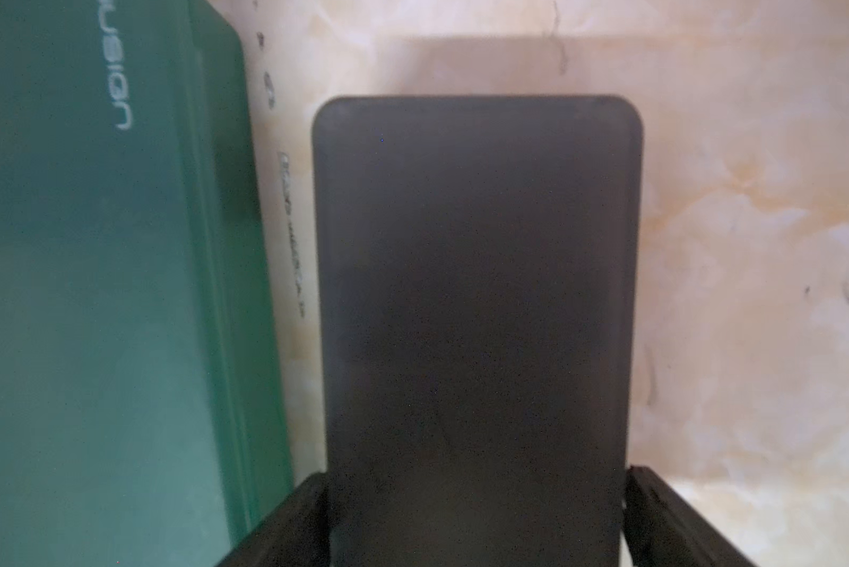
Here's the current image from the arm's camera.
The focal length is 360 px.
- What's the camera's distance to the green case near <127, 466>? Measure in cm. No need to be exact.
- The distance between the lens and the green case near <127, 466> is 8 centimetres.
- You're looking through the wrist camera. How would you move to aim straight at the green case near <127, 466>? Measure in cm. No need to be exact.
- In the wrist camera view, aligning the jaws with the green case near <127, 466> takes a move of 9 centimetres to the left and 2 centimetres up.
